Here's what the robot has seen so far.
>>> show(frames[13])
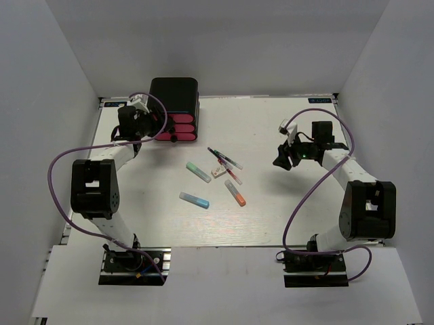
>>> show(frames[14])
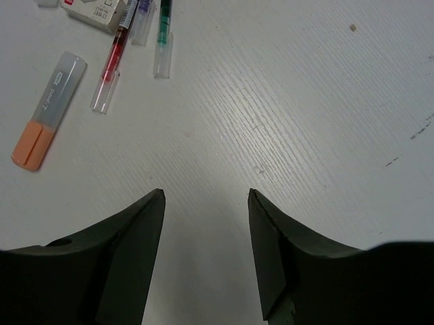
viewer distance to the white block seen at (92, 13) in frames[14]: 0.25 metres
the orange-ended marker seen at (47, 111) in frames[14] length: 0.12 metres
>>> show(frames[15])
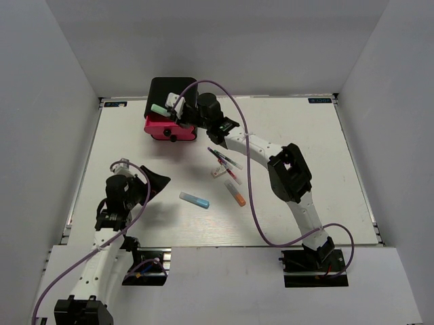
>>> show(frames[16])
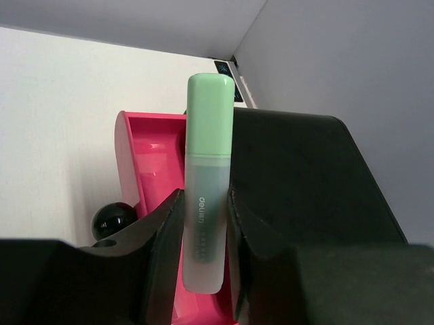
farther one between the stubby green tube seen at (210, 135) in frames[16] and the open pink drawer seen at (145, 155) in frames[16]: The open pink drawer
